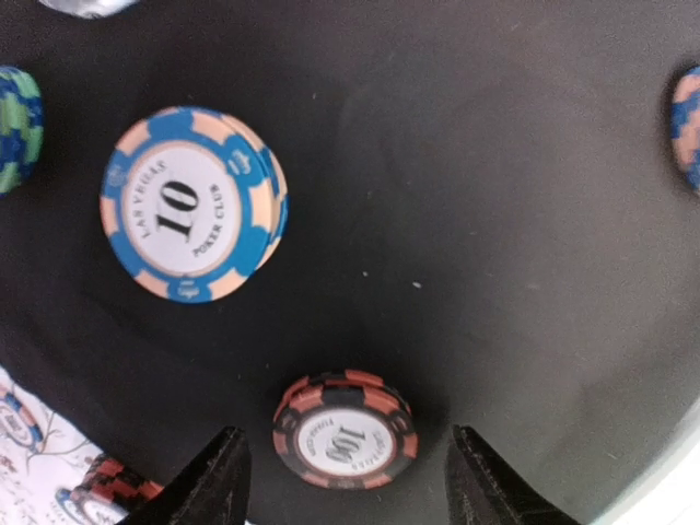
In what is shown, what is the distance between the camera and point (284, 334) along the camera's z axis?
93mm

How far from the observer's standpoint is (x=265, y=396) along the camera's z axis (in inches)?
3.91

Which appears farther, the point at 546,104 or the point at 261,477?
the point at 261,477

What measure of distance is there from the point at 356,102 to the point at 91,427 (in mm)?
146

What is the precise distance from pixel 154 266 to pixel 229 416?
0.056 m

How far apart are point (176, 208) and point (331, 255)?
3.6cm

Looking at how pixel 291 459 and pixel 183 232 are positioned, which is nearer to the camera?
pixel 183 232

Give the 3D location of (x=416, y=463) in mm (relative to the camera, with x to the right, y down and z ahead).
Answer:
(22, 65, 105)

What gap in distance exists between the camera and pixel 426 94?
7.5 centimetres

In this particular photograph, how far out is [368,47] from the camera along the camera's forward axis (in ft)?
0.238

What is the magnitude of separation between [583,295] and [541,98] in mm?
52

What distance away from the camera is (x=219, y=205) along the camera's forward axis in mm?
68

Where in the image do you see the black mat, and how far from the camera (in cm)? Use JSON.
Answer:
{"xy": [492, 219], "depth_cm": 8.2}

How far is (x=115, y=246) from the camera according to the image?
2.83 inches

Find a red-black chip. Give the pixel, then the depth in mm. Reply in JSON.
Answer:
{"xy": [345, 432], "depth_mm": 90}

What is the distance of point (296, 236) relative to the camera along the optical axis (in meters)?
0.086

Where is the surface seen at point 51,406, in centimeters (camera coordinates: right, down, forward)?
(-12.0, 6.1, 11.1)

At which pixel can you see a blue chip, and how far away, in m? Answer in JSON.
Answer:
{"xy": [191, 205], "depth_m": 0.068}

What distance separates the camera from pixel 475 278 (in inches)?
3.40
